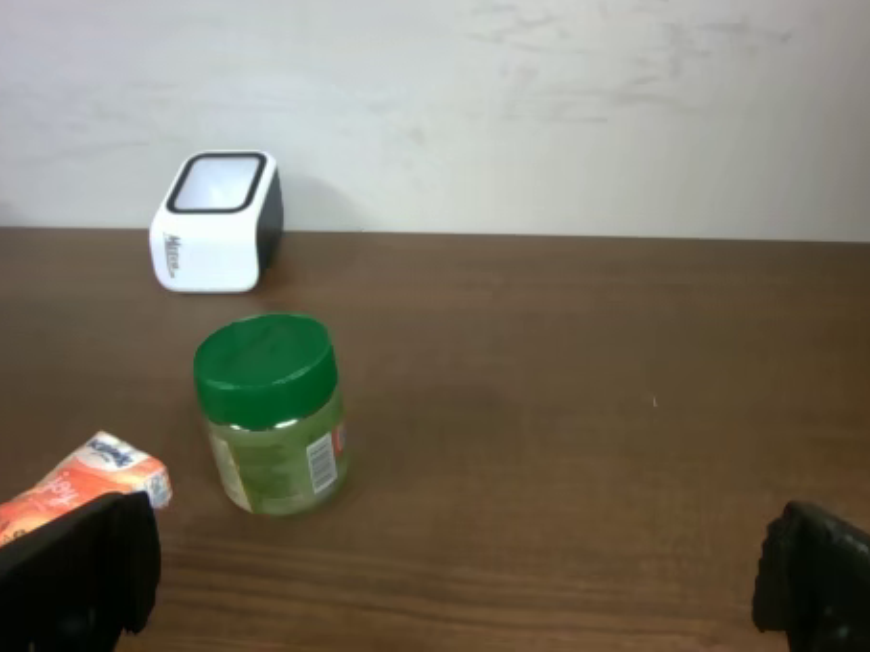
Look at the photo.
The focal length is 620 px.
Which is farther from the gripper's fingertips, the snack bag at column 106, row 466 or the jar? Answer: the snack bag
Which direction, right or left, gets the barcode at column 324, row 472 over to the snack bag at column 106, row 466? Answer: left
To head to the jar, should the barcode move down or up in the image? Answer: up
